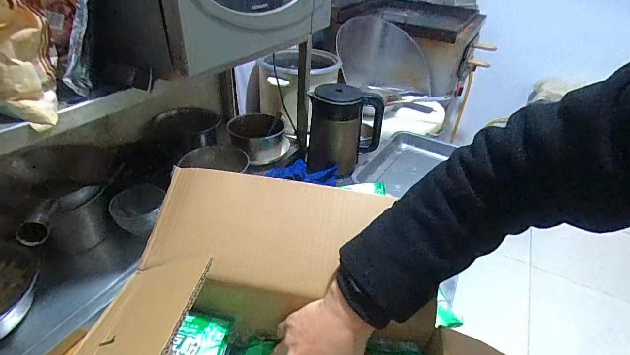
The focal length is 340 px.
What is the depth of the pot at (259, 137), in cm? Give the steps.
Opposite edges: (230, 141), (289, 141)
Physical span: about 16.5 cm
Apparent span = 289 - 230 = 59 px
Depth = focal length * physical span / apparent span = 340 * 16.5 / 59 = 95.1 cm
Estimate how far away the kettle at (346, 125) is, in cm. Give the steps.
Opposite edges: (341, 83), (341, 178)
Physical span: about 26.7 cm
Apparent span = 178 - 83 = 95 px
Depth = focal length * physical span / apparent span = 340 * 26.7 / 95 = 95.6 cm
